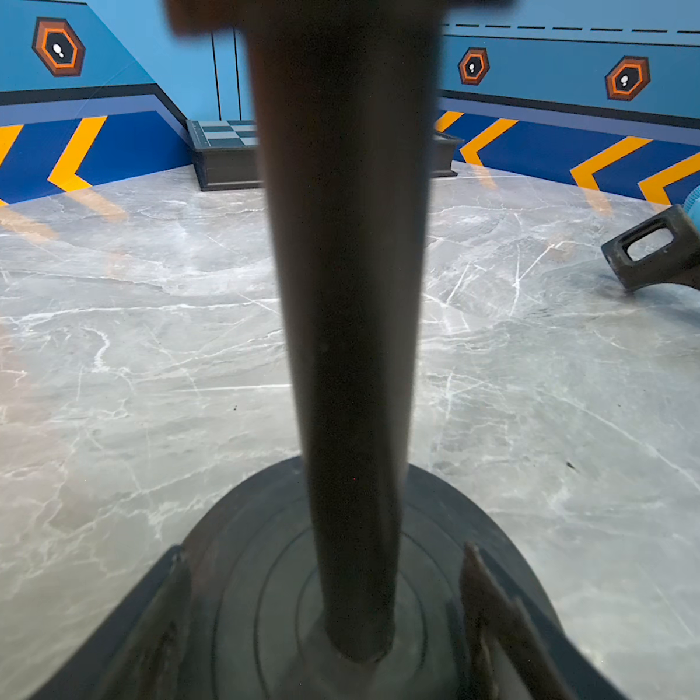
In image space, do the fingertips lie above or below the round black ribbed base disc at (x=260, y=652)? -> above
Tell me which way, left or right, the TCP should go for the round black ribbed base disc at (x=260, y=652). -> left
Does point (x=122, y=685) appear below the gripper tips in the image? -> yes
